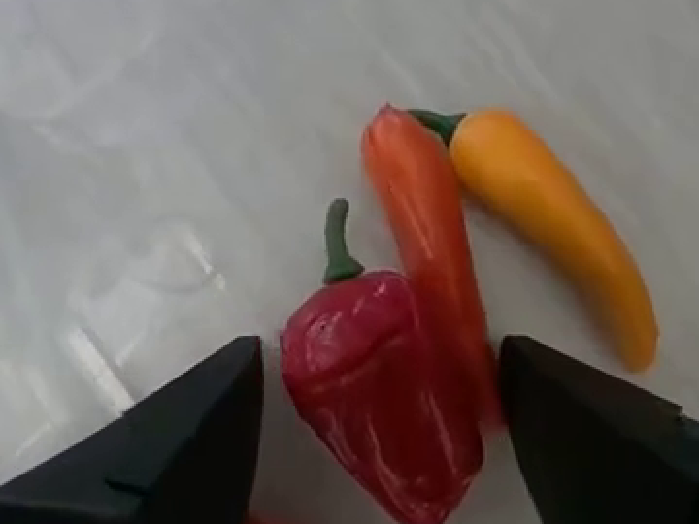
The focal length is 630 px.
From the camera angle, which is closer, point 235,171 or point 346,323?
point 346,323

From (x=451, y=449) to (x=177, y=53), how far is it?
8.7 centimetres

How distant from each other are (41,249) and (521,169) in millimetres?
85

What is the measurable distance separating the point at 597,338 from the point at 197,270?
71mm

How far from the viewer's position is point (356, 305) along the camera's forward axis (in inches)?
3.71

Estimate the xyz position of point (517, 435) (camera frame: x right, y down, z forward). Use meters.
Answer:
(0.028, 0.029, 0.106)

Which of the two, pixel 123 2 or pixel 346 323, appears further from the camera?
pixel 123 2

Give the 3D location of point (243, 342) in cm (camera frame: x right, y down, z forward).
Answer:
(-1.7, 1.3, 10.1)

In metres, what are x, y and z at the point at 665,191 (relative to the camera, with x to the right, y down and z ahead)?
(0.058, -0.013, 0.117)

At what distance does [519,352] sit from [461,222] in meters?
0.02

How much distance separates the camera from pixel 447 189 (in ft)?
0.34

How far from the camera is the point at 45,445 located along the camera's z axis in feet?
0.34

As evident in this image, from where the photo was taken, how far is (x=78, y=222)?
0.11 meters

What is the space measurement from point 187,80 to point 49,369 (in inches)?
2.29

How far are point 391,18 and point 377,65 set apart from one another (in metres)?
0.01

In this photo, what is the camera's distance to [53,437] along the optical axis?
105 millimetres

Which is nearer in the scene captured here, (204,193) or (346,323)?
(346,323)

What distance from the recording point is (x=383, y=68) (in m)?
0.12

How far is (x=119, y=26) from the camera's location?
12.0cm

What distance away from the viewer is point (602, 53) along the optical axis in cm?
12.2

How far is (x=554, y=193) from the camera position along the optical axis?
103 mm
